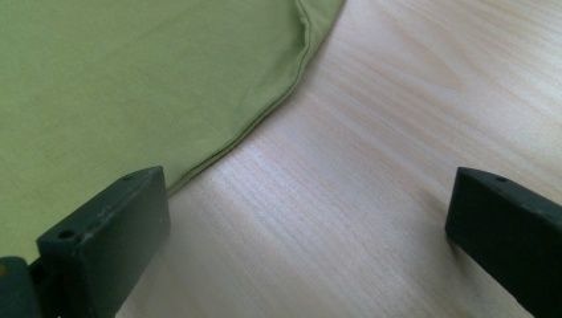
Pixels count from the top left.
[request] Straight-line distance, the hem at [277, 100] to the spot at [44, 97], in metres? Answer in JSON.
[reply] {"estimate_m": 0.099}
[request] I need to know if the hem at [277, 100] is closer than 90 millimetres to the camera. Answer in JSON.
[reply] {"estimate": false}
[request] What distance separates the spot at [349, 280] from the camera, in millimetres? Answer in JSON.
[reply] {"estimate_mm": 90}
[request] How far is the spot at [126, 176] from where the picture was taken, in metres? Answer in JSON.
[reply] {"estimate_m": 0.075}
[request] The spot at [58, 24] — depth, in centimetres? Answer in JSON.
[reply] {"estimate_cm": 14.2}
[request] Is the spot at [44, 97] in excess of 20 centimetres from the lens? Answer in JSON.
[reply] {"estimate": false}
